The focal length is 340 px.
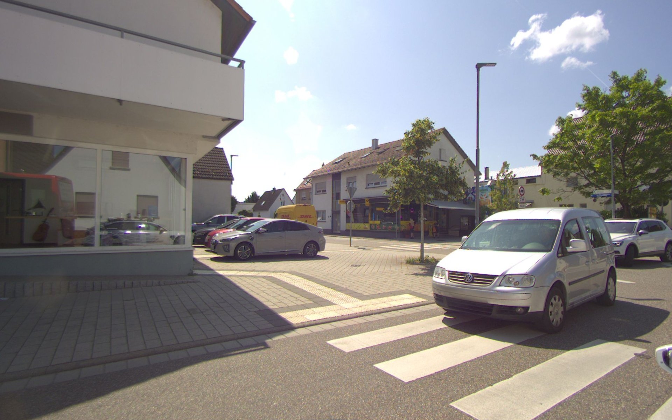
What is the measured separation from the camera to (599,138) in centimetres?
2032

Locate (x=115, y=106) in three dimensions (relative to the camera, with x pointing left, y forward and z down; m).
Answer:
(4.43, 6.85, -2.02)

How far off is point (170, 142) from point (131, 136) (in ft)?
2.71

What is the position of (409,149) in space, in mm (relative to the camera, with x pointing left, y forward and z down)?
(-2565, 12485, -2194)

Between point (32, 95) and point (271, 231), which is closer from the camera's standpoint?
point (32, 95)

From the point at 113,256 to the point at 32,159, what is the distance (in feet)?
18.5

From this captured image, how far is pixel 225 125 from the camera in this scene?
8265 millimetres

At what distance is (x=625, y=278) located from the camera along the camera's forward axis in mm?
9159

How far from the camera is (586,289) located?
230 inches

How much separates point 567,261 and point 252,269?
7.30 metres

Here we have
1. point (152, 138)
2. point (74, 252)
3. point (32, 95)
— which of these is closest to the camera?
point (32, 95)

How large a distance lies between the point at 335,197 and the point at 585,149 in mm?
23987

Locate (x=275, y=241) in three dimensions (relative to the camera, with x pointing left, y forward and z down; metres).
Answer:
(2.34, 12.73, 1.03)

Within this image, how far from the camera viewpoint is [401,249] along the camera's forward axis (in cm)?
1753

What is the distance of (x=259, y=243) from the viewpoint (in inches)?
489

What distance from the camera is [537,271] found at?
4.62m

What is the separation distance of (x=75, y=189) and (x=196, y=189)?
9.92 m

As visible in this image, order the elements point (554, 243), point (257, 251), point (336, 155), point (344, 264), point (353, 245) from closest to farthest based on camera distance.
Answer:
1. point (554, 243)
2. point (344, 264)
3. point (257, 251)
4. point (353, 245)
5. point (336, 155)

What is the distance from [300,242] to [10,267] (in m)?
8.20

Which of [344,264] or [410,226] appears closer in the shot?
[344,264]

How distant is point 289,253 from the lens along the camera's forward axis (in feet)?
45.5

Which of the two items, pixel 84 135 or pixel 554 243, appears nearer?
pixel 554 243

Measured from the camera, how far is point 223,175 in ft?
72.1
